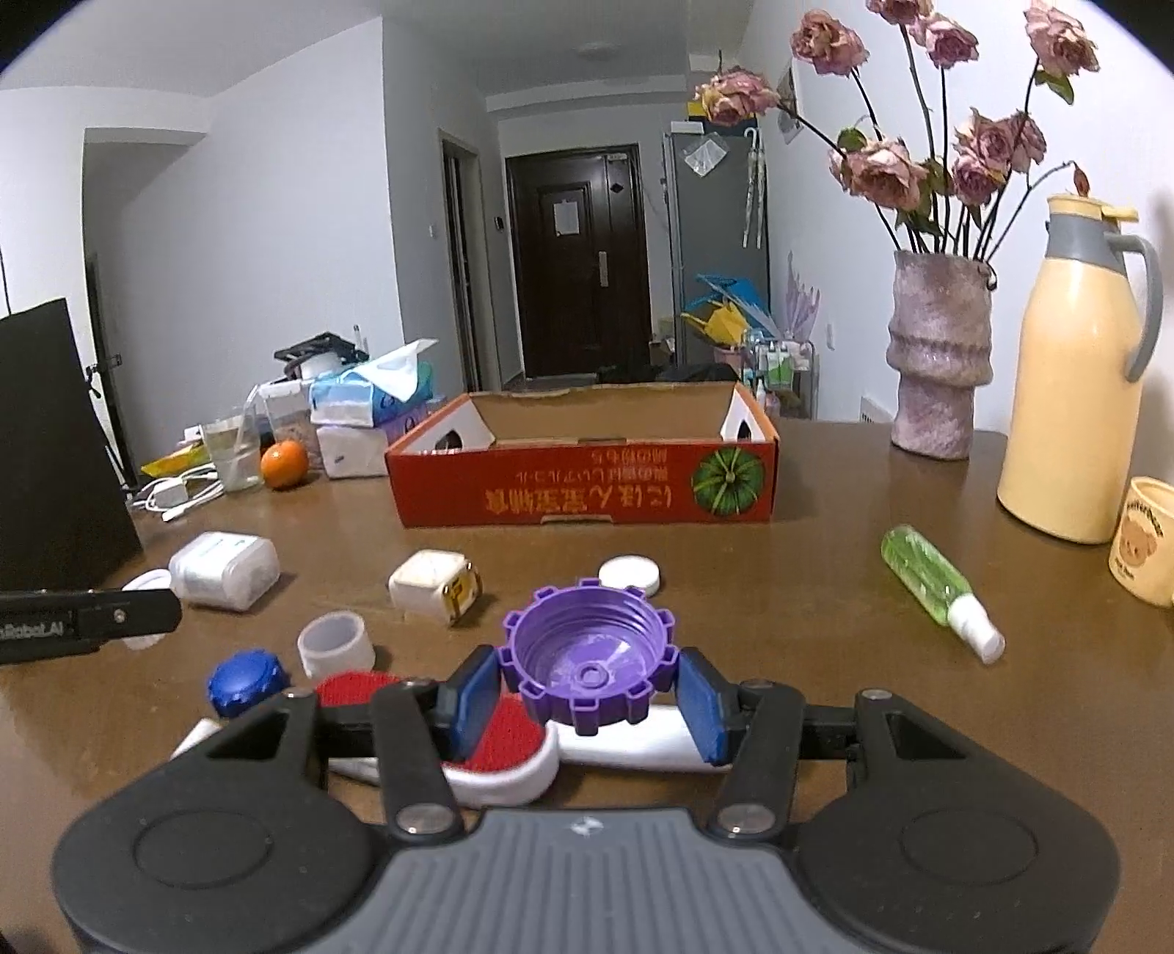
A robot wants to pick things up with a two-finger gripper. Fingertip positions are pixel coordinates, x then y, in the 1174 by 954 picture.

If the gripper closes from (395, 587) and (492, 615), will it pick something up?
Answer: Yes

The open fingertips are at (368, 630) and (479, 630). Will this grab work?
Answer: No

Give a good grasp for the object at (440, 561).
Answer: [[400, 627], [483, 576]]

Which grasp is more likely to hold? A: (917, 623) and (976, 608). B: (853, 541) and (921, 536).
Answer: A

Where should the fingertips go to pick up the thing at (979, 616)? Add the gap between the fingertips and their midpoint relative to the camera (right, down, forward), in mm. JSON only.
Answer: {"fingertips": [[892, 603], [1010, 641]], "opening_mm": 85, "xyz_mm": [223, 56, 279]}

